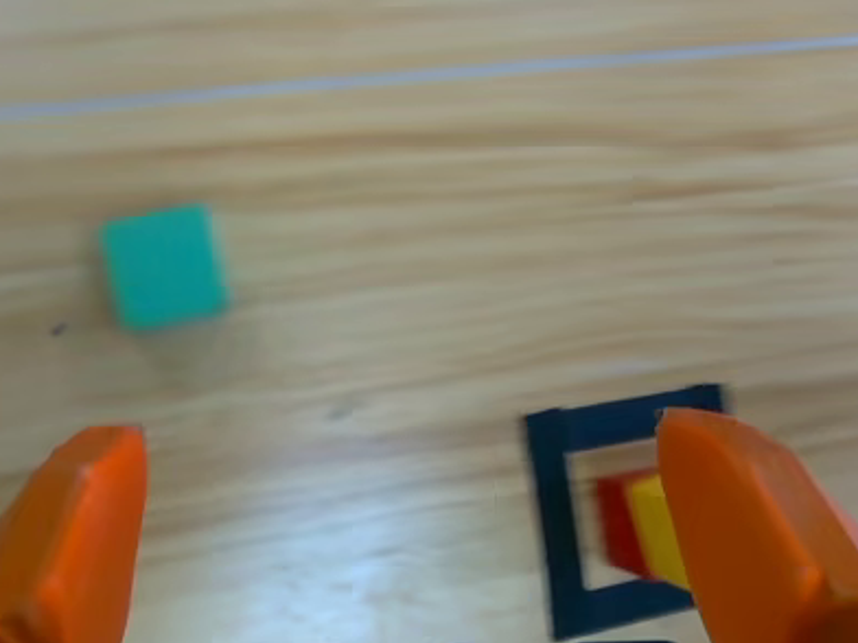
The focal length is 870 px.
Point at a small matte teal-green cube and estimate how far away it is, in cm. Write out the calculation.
Location: (160, 265)
Edge pixels: (106, 281), (222, 256)
Size in the image = √((222 − 106)² + (281 − 256)²) = 119 px
True size ≈ 4.3 cm
Depth = focal length × true size ÷ size in the image = 870 × 4.3 ÷ 119 = 31.4 cm
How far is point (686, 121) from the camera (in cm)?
39.8
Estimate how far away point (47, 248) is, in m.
0.346
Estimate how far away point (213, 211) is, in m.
0.358
